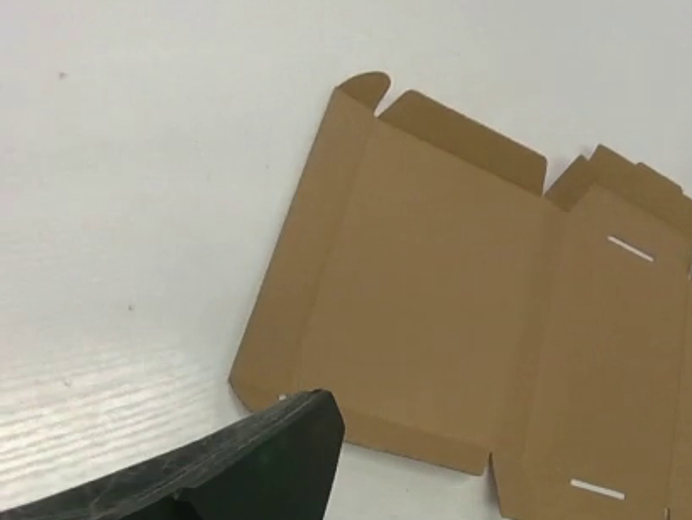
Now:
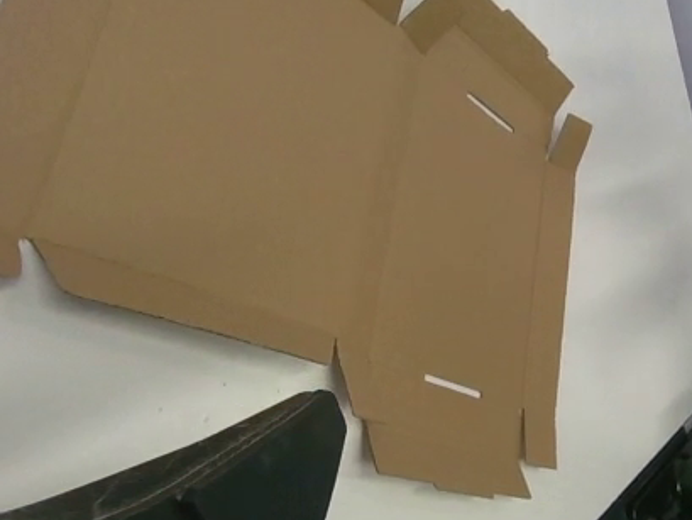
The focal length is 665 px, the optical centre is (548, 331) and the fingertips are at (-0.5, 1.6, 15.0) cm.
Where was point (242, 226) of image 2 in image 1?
[419, 370]
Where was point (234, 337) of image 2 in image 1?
[409, 457]
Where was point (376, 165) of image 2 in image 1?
[525, 309]
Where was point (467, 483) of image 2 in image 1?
out of view
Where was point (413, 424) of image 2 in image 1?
out of view
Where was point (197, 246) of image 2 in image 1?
[387, 389]
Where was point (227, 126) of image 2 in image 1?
[410, 297]
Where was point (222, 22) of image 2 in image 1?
[408, 225]
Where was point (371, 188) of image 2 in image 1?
[521, 328]
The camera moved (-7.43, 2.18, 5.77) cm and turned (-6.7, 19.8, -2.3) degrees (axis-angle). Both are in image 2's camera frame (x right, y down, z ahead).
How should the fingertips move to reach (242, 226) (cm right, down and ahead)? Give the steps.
In image 1: (419, 370)
Lens distortion: small
With the camera's turn undone = (419, 370) rotated by (6.7, -19.8, 2.3) degrees = (152, 280)
Disparity in x = 152 − 242 = -90 px
Pixels from centre = 152 − 548 = -396 px
Depth = (focal length × move right − pixels from centre × move ahead) ÷ disparity = (665 × (-7.43) − (-396) × 5.77) ÷ (-90) = (-4940.95 − (-2284.92)) ÷ (-90) = -2656.03 ÷ (-90) = 29.5 cm
Right of the camera = (x − centre x) × depth ÷ focal length = (242 − 548) × 29.5 ÷ 665 = -13.6 cm
Down from the camera = (y − centre y) × depth ÷ focal length = (226 − 331) × 29.5 ÷ 665 = -4.7 cm
Offset = (right, down, depth) − fingertips = (-13.6, -4.7, 29.5) − (-0.5, 1.6, 15.0) = (-13.1, -6.3, 14.5) cm
Between the fingers? no
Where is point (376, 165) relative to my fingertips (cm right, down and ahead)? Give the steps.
In image 1: (525, 309)
Lens distortion: small
With the camera's turn undone = (525, 309) rotated by (6.7, -19.8, 2.3) degrees = (283, 219)
Disparity in x = 283 − 376 = -93 px
Pixels from centre = 283 − 548 = -265 px
Depth = (focal length × move right − pixels from centre × move ahead) ÷ disparity = (665 × (-7.43) − (-265) × 5.77) ÷ (-93) = (-4940.95 − (-1529.05)) ÷ (-93) = -3411.9 ÷ (-93) = 36.7 cm
Right of the camera = (x − centre x) × depth ÷ focal length = (376 − 548) × 36.7 ÷ 665 = -9.5 cm
Down from the camera = (y − centre y) × depth ÷ focal length = (165 − 331) × 36.7 ÷ 665 = -9.2 cm
Offset = (right, down, depth) − fingertips = (-9.5, -9.2, 36.7) − (-0.5, 1.6, 15.0) = (-9.0, -10.8, 21.7) cm
Between the fingers? no
